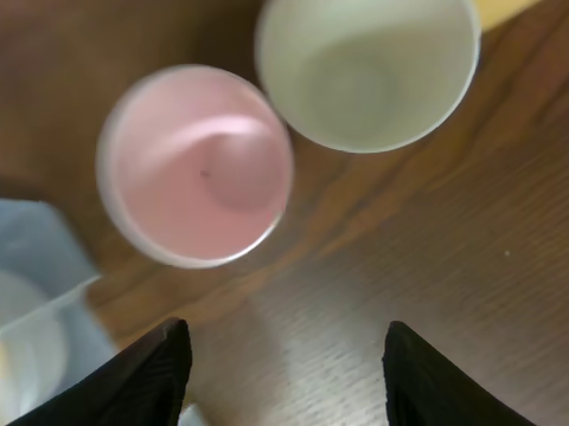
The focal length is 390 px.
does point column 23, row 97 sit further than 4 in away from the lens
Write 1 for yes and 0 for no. 1
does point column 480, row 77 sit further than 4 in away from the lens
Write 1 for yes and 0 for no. 1
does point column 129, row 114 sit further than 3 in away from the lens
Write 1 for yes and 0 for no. 1
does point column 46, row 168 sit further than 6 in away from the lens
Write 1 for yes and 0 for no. 1
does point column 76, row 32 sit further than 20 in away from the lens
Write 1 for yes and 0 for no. 0
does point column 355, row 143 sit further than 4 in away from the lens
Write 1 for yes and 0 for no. 1
